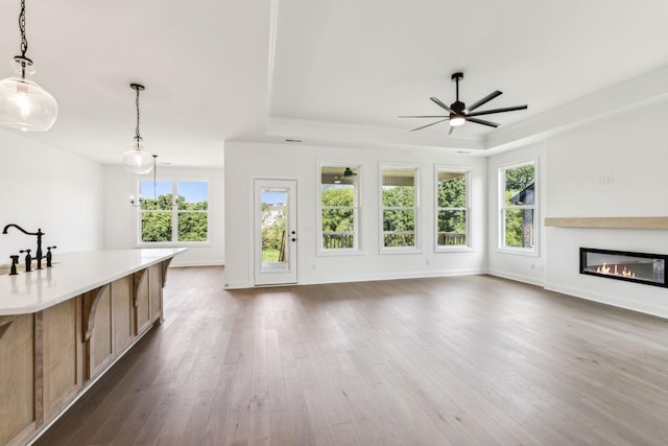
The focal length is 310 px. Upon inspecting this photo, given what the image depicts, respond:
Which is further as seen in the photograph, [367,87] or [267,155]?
[267,155]

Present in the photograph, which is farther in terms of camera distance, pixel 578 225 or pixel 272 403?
pixel 578 225

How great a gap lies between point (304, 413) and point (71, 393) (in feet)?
5.22

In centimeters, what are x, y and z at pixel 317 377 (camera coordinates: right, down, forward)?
(-13, 125, 249)

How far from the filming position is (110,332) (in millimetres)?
2650

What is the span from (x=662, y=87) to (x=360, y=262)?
4.98 m

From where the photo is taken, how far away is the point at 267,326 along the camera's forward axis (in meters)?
3.69

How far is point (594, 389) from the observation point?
2.29 metres

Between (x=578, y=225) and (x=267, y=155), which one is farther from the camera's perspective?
(x=267, y=155)

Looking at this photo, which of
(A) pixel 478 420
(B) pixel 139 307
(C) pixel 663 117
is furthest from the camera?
(C) pixel 663 117

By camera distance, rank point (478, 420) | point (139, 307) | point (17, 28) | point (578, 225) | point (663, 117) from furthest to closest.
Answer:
point (578, 225) → point (663, 117) → point (139, 307) → point (17, 28) → point (478, 420)

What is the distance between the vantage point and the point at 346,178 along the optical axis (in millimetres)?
6531

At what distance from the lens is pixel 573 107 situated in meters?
4.73

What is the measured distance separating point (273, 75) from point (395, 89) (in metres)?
1.65

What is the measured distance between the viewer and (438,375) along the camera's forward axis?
8.25 feet

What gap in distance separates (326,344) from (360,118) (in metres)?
3.86

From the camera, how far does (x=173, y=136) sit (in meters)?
5.50

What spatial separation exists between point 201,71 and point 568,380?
14.0 ft

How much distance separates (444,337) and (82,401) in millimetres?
3150

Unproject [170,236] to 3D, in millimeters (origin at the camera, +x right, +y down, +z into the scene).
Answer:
(-4575, 380, 8648)

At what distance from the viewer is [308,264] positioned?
6117 mm

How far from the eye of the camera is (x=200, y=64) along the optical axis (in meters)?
2.98

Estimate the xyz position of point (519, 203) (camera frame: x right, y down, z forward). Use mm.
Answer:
(3846, -412, 6410)
